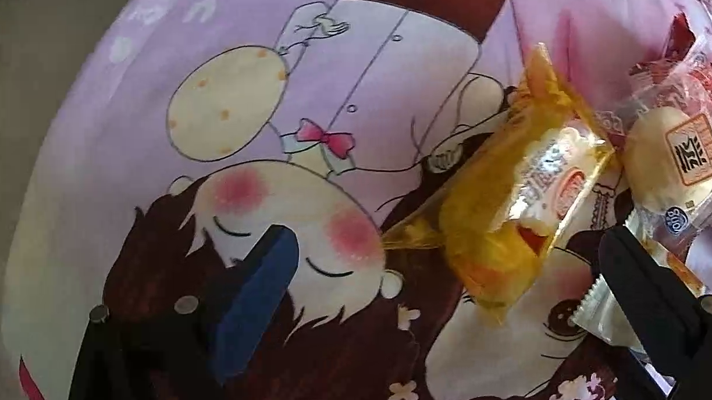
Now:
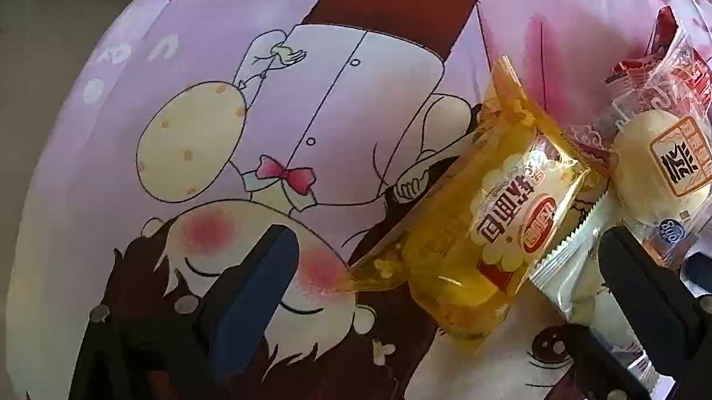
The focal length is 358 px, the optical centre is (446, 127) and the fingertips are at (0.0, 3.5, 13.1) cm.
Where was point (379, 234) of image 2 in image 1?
[414, 200]
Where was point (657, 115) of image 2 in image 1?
[672, 110]
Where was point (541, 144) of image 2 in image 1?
[575, 122]
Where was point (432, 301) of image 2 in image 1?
[466, 263]
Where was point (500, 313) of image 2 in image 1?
[524, 282]
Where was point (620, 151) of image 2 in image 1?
[638, 137]
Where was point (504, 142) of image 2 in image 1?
[539, 119]
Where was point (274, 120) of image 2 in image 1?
[315, 86]
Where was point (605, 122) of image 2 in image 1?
[625, 111]
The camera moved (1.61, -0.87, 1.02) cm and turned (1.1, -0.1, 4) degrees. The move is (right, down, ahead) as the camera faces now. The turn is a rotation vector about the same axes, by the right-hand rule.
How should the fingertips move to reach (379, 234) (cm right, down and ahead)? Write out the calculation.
In image 1: (414, 200)
Lens distortion: small
Corrected for the turn = (414, 200) rotated by (-1.1, 0.1, -4) degrees = (420, 209)
Shift in x = 420 - 379 = 41 px
Pixels from centre = 420 - 446 = -26 px
Depth = (focal length × move right - pixels from centre × move ahead) / shift = (358 × 1.61 - (-26) × 1.02) / 41 = (576.38 - (-26.52)) / 41 = 602.9 / 41 = 14.7 cm
Right of the camera ≈ -2.9 cm
Down from the camera ≈ 4.6 cm
From the fingertips = (right, down, depth) - fingertips = (-2.9, 4.6, 14.7) - (0.0, 3.5, 13.1) = (-2.9, 1.1, 1.6) cm
Is that point where the fingertips would close? maybe
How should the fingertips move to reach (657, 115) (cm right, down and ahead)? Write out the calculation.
In image 1: (672, 110)
Lens distortion: too large to triangulate
Estimated depth ≈ 13.6 cm
Right of the camera ≈ 9.2 cm
Down from the camera ≈ -0.5 cm
From the fingertips = (right, down, depth) - fingertips = (9.2, -0.5, 13.6) - (0.0, 3.5, 13.1) = (9.2, -4.0, 0.5) cm
Is that point where the fingertips would close? no
